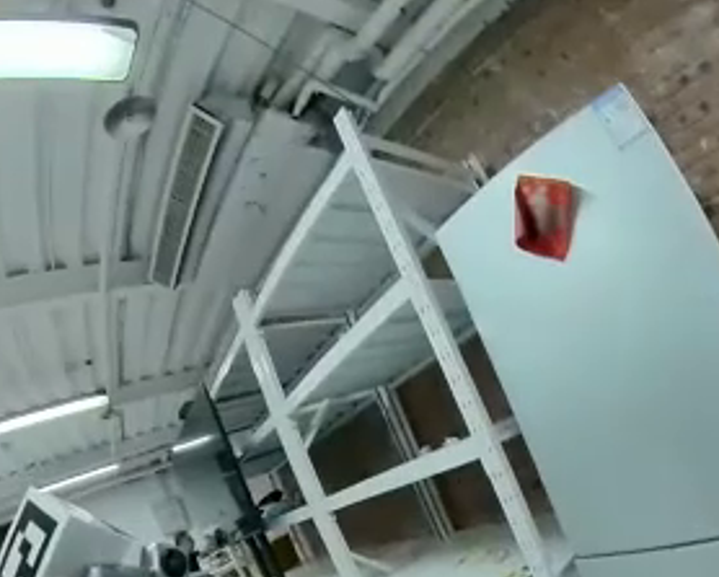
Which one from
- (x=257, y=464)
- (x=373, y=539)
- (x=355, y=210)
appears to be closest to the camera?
(x=355, y=210)

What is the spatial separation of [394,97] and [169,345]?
298.2cm

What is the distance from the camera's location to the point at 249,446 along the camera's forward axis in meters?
1.917

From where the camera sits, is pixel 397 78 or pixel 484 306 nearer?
pixel 484 306

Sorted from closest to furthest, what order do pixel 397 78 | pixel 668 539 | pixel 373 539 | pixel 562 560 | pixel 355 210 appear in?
pixel 668 539
pixel 562 560
pixel 355 210
pixel 397 78
pixel 373 539

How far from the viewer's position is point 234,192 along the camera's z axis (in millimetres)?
2145

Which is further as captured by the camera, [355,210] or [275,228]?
[275,228]

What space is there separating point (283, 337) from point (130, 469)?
15.697ft

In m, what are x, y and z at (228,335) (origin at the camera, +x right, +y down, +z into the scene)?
(-1.201, 0.384, 3.718)

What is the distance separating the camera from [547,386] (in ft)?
2.356

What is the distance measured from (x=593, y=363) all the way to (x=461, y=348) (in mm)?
981

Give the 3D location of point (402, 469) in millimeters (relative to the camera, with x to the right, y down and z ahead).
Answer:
(102, 497, 1012)

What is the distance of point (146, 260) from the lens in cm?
268.6

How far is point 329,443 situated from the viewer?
8.017 feet

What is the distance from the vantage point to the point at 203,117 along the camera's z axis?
70.25 inches

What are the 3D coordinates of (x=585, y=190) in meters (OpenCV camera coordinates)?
(0.401, -0.208, 0.676)

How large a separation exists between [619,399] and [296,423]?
1285 mm

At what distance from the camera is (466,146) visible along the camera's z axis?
1653mm

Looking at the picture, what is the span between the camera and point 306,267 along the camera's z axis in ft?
5.168

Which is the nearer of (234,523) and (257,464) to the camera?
(234,523)

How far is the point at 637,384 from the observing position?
569 mm

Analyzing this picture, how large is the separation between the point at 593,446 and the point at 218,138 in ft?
6.200

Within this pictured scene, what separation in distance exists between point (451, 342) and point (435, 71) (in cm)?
144.8
